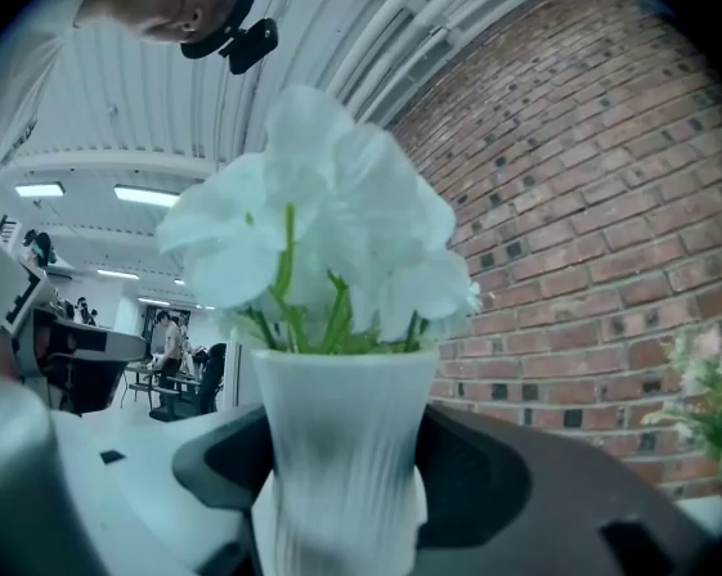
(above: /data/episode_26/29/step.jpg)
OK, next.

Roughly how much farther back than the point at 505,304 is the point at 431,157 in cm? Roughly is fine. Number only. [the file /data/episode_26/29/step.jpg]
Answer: 32
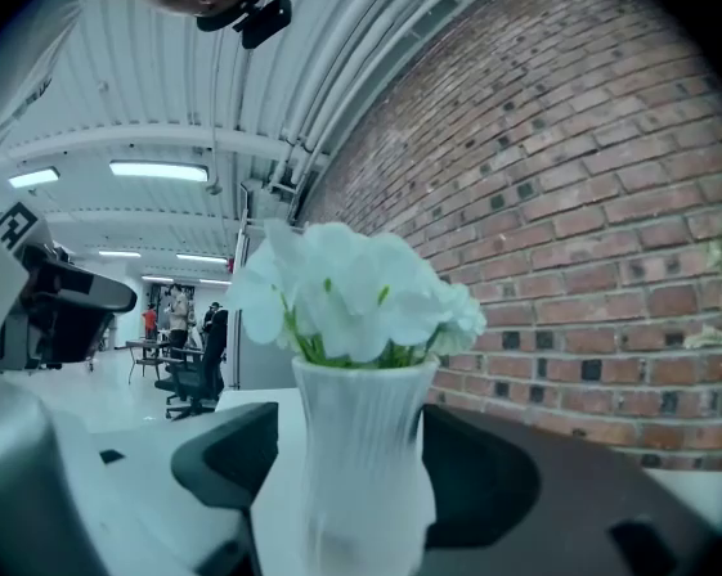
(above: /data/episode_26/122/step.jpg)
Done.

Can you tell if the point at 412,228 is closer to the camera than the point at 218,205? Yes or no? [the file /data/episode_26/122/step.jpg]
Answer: yes
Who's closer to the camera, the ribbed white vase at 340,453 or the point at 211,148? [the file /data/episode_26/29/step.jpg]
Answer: ribbed white vase at 340,453
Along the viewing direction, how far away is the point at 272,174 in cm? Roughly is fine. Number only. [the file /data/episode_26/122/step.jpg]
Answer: 210
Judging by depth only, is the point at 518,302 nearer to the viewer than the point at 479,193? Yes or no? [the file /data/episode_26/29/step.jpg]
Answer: yes
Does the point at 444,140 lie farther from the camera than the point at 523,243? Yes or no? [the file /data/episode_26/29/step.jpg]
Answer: yes
